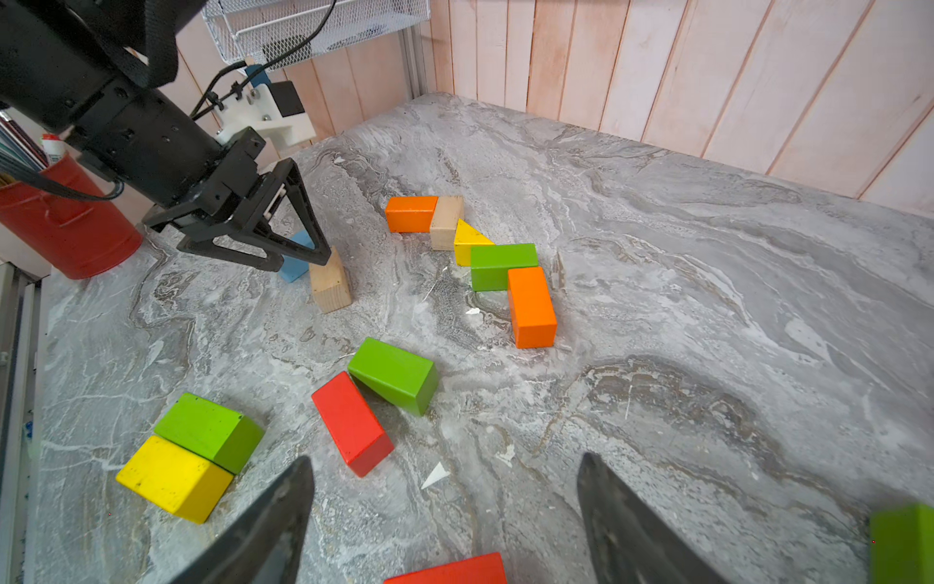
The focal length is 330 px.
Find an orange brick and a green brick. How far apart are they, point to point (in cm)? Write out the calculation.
Orange brick: at (530, 299), depth ≈ 26.4 cm
Green brick: at (199, 424), depth ≈ 22.6 cm
Gap across the image ≈ 25.2 cm
Depth gap = 26.4 - 22.6 = 3.8 cm
Distance = sqrt(gap across the image^2 + depth gap^2) = sqrt(25.2^2 + 3.8^2) = 25.5 cm
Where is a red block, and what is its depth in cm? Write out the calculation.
Location: (365, 445)
Edges: (325, 384), (376, 464)
Size in the image = sqrt((376 - 325)^2 + (464 - 384)^2) = 95 px
Real size ≈ 6.2 cm
Distance = focal length * real size / size in the image = 330 * 6.2 / 95 = 21.5 cm
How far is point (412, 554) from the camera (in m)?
0.189
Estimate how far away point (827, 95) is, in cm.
33.0
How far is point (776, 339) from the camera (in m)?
0.247
